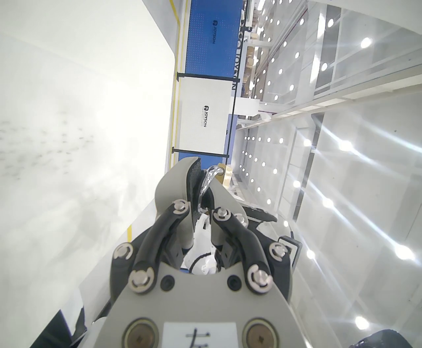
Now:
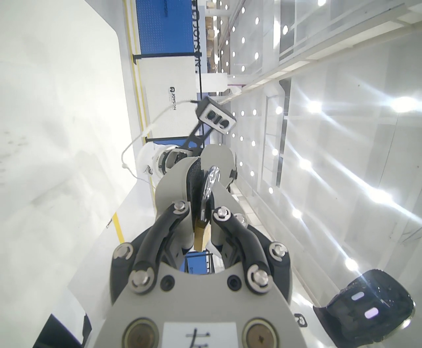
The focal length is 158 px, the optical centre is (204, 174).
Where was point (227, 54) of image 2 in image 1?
[262, 83]
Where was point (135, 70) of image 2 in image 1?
[176, 87]
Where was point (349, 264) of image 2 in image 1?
[359, 322]
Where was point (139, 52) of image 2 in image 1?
[183, 71]
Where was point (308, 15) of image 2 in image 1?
[350, 55]
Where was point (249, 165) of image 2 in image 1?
[267, 193]
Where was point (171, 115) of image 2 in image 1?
[200, 131]
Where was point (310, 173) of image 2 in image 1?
[333, 213]
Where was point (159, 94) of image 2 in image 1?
[193, 110]
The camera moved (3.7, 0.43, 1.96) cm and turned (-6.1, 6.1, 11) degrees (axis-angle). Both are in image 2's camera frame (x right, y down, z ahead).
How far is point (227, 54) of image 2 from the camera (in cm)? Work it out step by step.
Same point in image 1: (262, 83)
Lens distortion: small
Corrected for the turn = (262, 83) rotated by (6.1, -6.1, -11) degrees = (227, 54)
Shift in x = 227 − 227 = 0 px, too small to triangulate
Depth ≈ 1083.9 cm
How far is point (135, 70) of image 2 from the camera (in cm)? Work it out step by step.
Same point in image 1: (176, 87)
Lens distortion: small
Corrected for the turn = (176, 87) rotated by (6.1, -6.1, -11) degrees = (136, 70)
Shift in x = 136 − 135 = 1 px, too small to triangulate
Depth ≈ 262.1 cm
